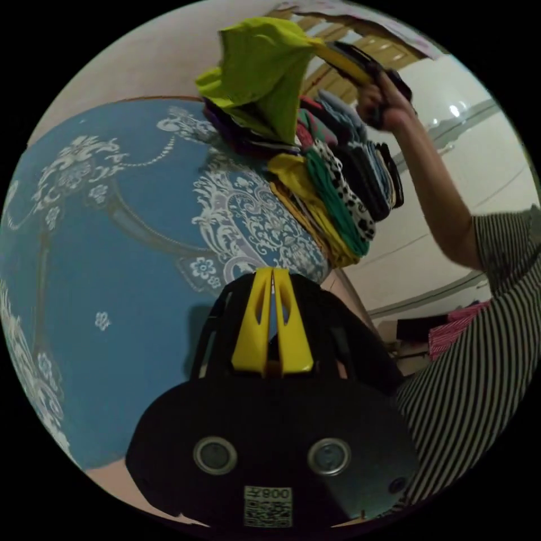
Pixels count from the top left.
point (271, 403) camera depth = 1.7 inches.
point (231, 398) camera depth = 1.8 inches.
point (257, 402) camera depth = 1.7 inches.
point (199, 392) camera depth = 1.8 inches.
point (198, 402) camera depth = 1.6 inches.
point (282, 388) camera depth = 1.9 inches.
